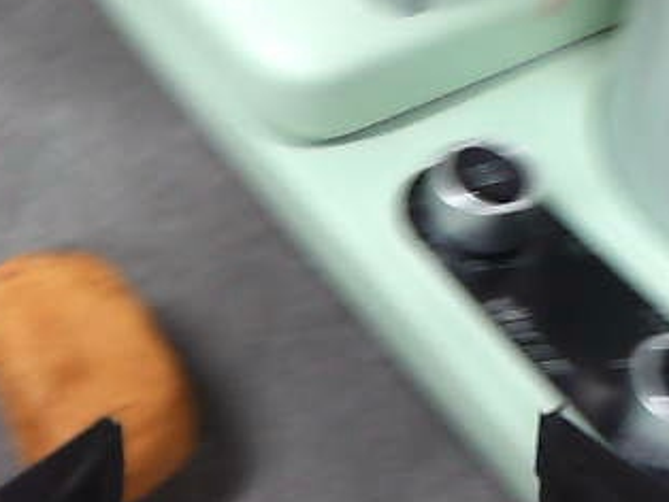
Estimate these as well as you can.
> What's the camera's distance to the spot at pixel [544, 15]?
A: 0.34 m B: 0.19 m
A
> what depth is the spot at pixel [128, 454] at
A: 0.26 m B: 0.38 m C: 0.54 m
A
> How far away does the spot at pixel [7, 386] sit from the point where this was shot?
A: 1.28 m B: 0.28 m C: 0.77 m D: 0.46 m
B
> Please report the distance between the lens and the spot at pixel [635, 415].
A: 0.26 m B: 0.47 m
A
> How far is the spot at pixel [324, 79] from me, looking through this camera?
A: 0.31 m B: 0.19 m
A
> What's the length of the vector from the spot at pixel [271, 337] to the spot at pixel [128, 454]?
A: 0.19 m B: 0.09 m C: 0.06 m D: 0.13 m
B
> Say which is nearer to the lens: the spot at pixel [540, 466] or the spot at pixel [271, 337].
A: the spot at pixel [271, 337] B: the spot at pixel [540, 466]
B
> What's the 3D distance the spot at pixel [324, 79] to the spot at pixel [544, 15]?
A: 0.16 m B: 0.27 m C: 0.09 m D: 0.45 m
C
